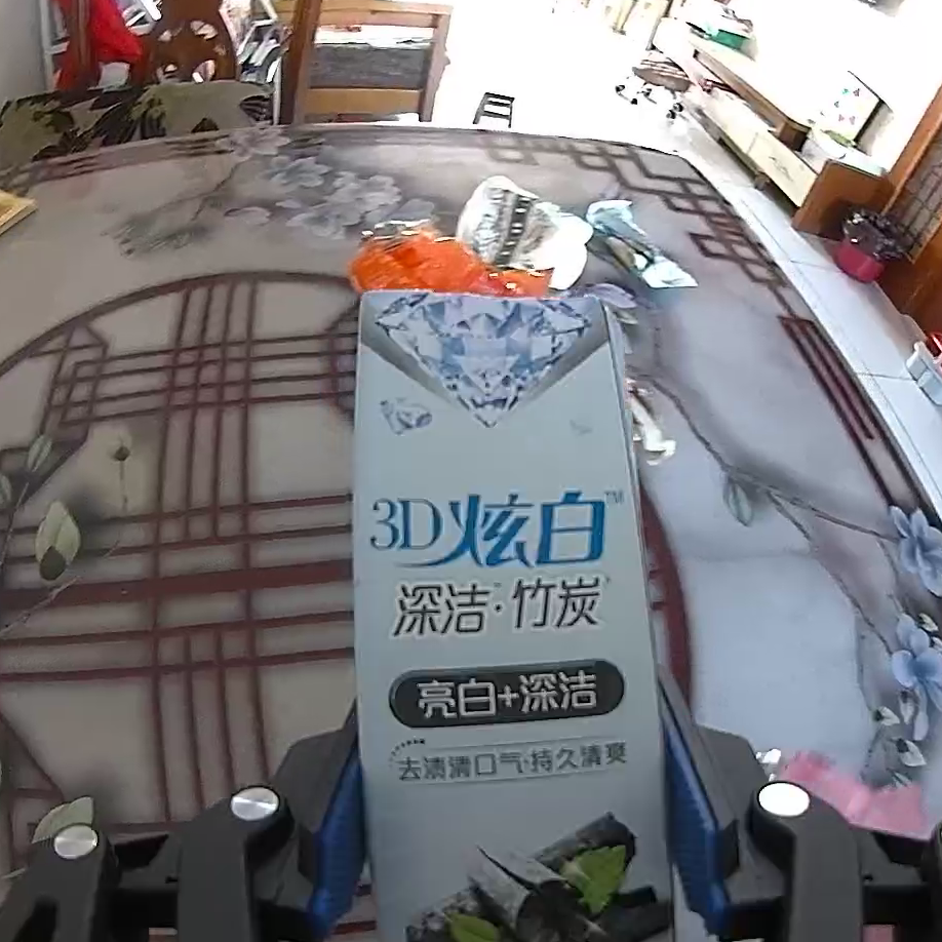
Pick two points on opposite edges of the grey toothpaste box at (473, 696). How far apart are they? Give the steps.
Physical size: about 4.7 cm
Opposite edges: (357, 707), (656, 679)
Size in pixels = sqrt((656 - 357)^2 + (707 - 679)^2) = 300 px
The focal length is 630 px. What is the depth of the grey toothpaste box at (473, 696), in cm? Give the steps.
Distance = focal length * physical size / size in pixels = 630 * 4.7 / 300 = 9.9 cm
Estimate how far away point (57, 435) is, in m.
0.27
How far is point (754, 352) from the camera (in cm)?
42.3
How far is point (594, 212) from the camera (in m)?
0.45
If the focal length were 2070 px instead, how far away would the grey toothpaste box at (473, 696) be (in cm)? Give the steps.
Distance = focal length * physical size / size in pixels = 2070 * 4.7 / 300 = 32.4 cm
